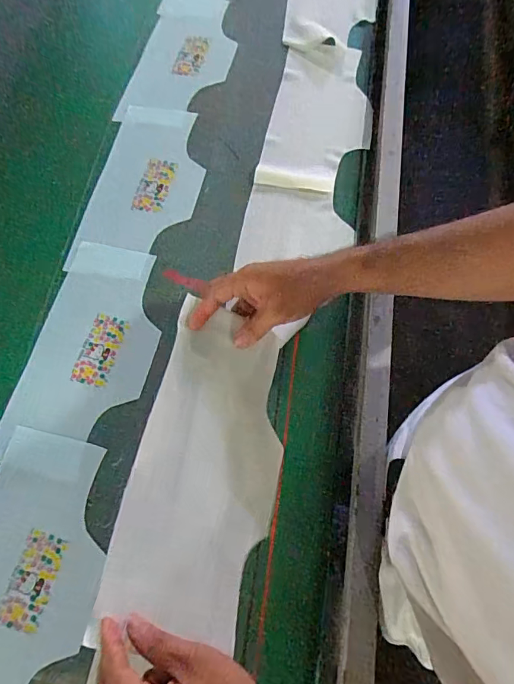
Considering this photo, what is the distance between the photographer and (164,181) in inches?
28.30

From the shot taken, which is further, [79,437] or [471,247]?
[79,437]

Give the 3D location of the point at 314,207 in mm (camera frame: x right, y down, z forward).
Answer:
(87, -202, 668)

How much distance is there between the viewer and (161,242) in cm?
66.8

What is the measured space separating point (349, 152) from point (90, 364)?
509 millimetres

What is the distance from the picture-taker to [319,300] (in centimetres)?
45.1

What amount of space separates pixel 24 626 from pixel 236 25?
3.258ft

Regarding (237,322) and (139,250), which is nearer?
(237,322)

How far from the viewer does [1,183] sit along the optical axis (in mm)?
886

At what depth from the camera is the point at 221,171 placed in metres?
0.732

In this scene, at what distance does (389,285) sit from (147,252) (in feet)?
1.233

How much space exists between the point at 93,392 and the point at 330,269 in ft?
1.155

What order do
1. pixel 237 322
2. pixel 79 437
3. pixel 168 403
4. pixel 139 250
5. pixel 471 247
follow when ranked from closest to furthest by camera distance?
pixel 471 247
pixel 168 403
pixel 237 322
pixel 79 437
pixel 139 250

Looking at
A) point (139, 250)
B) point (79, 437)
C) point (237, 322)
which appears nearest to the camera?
point (237, 322)

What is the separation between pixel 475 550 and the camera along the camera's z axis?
29.5 centimetres

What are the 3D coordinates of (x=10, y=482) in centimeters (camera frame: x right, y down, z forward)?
(-30.2, 17.2, 54.5)

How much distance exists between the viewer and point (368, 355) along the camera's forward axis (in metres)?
0.583

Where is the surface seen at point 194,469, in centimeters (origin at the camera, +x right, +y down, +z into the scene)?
(-6.2, 12.7, 44.2)

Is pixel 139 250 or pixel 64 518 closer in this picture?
pixel 64 518

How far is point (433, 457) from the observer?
1.193 ft

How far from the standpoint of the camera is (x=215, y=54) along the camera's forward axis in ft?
2.740

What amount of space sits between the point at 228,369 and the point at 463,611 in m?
0.289

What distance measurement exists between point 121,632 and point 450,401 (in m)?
0.329
